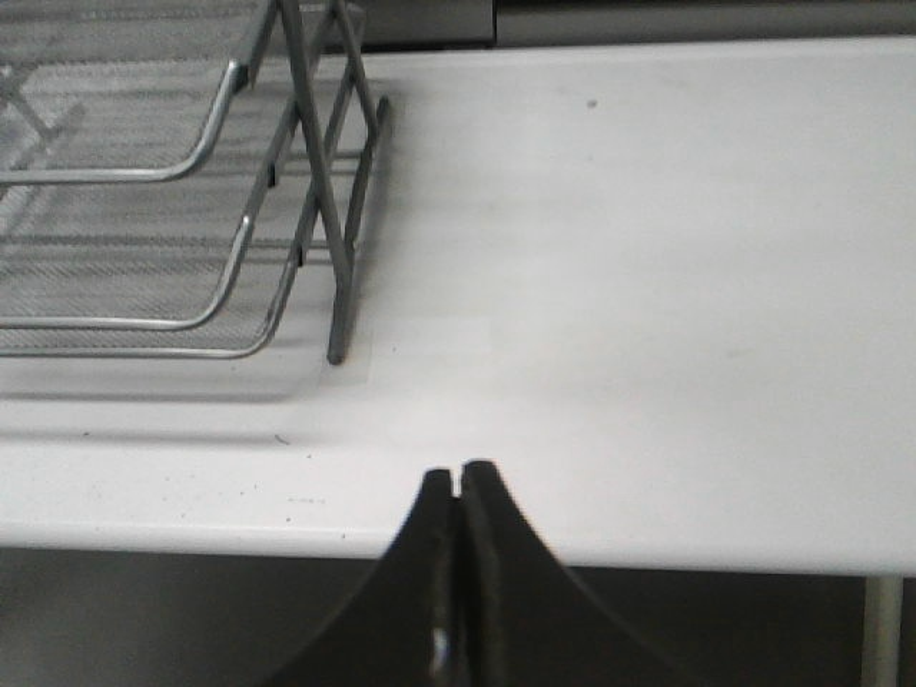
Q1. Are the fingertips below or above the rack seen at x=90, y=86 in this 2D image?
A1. below

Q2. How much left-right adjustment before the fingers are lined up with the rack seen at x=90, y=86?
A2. 20.4 centimeters to the left

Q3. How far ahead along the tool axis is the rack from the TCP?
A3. 31.2 centimeters

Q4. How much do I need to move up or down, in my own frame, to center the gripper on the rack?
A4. 5.8 centimeters up

